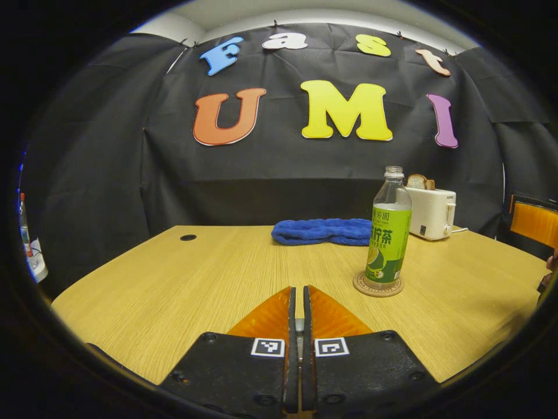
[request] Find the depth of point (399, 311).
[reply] 0.174 m
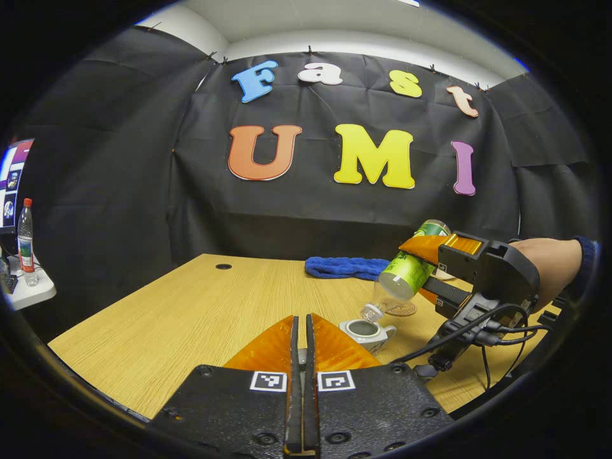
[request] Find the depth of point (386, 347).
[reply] 0.251 m
